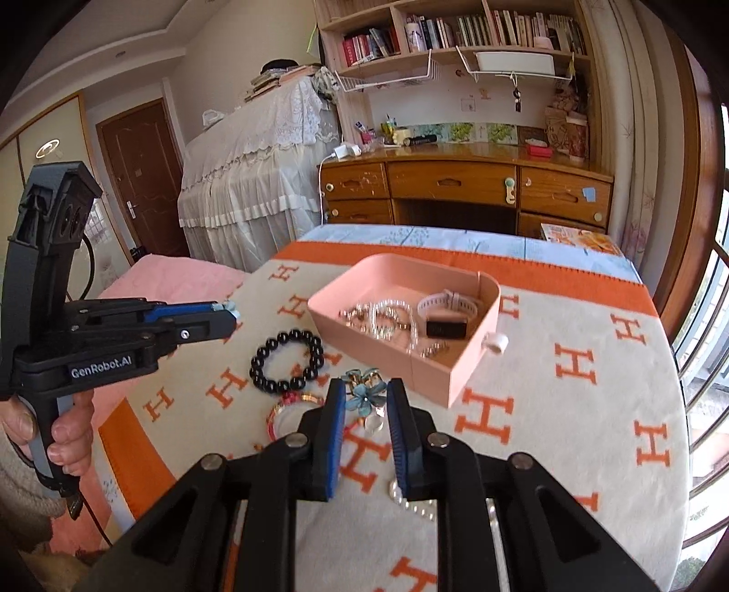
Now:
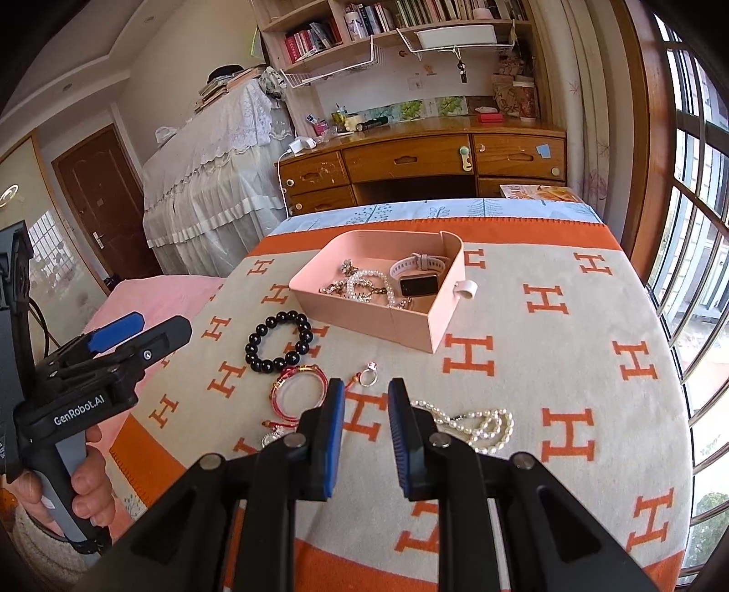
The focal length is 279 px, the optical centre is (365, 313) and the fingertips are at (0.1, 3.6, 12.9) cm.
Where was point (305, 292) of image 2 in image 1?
[323, 316]
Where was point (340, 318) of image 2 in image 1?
[356, 349]
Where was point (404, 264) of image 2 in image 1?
[434, 301]
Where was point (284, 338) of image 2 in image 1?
[294, 358]
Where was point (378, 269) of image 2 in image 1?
[406, 301]
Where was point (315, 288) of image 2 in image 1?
[335, 310]
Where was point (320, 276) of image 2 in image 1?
[343, 297]
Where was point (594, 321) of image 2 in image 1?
[620, 394]
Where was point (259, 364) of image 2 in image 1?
[263, 382]
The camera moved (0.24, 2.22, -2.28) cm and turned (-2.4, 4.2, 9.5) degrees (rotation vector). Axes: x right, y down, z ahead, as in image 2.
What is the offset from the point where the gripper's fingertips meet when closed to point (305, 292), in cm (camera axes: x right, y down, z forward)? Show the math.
In image 1: (323, 316)
Lens distortion: small
Corrected for the turn = (323, 316) rotated by (2.4, -4.2, -9.5) degrees = (302, 313)
Disparity in y = 313 − 292 = 21 px
Pixels from centre = 313 − 313 = 0 px
Depth = (focal length × move down − pixels from centre × move ahead) / disparity = (279 × 2.22 − 0 × (-2.28)) / 21 = (619.38 − 0) / 21 = 619.38 / 21 = 29.5 cm
Right of the camera = (x − centre x) × depth / focal length = (305 − 365) × 29.5 / 279 = -6.3 cm
Down from the camera = (y − centre y) × depth / focal length = (292 − 313) × 29.5 / 279 = -2.2 cm
Offset = (right, down, depth) − fingertips = (-6.3, -2.2, 29.5) − (0.1, 3.6, 12.9) = (-6.4, -5.8, 16.6) cm
Between the fingers? no
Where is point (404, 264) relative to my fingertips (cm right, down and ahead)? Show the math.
In image 1: (434, 301)
Lens distortion: small
Corrected for the turn = (434, 301) rotated by (2.4, -4.2, -9.5) degrees = (409, 280)
Disparity in y = 280 − 264 = 16 px
Pixels from centre = 280 − 313 = -33 px
Depth = (focal length × move down − pixels from centre × move ahead) / disparity = (279 × 2.22 − (-33) × (-2.28)) / 16 = (619.38 − 75.24) / 16 = 544.14 / 16 = 34.0 cm
Right of the camera = (x − centre x) × depth / focal length = (404 − 365) × 34.0 / 279 = 4.8 cm
Down from the camera = (y − centre y) × depth / focal length = (264 − 313) × 34.0 / 279 = -6.0 cm
Offset = (right, down, depth) − fingertips = (4.8, -6.0, 34.0) − (0.1, 3.6, 12.9) = (4.7, -9.6, 21.1) cm
Between the fingers? no
